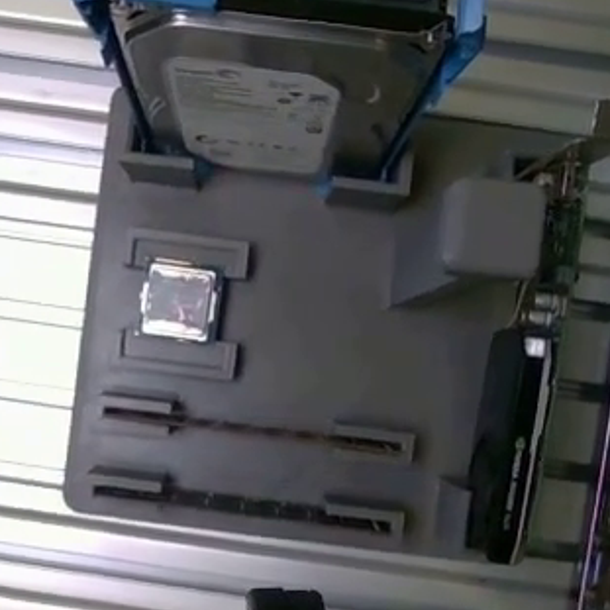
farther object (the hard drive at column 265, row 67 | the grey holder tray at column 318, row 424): the grey holder tray
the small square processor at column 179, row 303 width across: 0.034 metres
